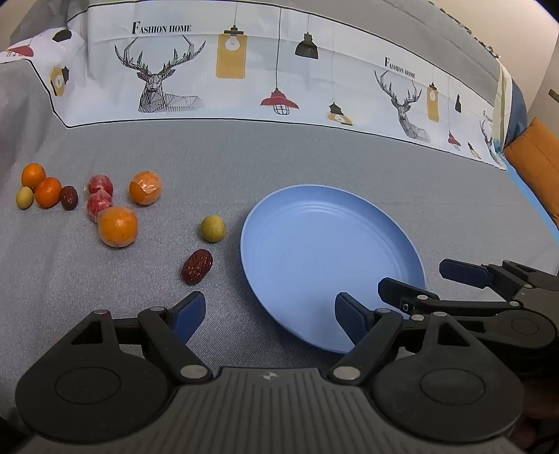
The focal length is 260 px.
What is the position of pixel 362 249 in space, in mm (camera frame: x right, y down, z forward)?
(103, 18, 287)

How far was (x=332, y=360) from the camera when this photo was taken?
19.9 cm

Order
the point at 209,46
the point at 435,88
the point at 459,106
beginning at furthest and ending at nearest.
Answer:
the point at 459,106 → the point at 435,88 → the point at 209,46

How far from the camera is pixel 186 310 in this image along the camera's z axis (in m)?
0.115

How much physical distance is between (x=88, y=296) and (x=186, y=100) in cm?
39.7

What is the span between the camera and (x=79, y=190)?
0.252 meters

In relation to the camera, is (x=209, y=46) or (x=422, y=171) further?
(x=422, y=171)

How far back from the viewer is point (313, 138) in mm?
444

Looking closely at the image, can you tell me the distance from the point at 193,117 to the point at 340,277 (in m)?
0.358

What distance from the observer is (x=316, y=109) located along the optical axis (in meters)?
0.513

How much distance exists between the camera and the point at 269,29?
0.437 metres

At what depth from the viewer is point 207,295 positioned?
0.711ft

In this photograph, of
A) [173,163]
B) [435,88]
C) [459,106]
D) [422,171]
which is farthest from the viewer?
[459,106]

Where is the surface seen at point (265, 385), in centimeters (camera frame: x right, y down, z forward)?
(-0.2, 3.7, 5.6)

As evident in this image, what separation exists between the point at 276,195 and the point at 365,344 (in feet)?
0.731

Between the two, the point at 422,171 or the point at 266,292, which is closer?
the point at 266,292

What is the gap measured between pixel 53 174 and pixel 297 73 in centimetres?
50.8

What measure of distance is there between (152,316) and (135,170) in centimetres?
27.2

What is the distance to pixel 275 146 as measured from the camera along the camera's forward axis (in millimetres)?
399

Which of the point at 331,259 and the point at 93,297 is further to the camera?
the point at 331,259

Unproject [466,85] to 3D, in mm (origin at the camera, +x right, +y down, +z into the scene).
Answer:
(725, -554, 642)

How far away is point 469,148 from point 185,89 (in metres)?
0.930

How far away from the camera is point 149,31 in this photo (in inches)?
14.42
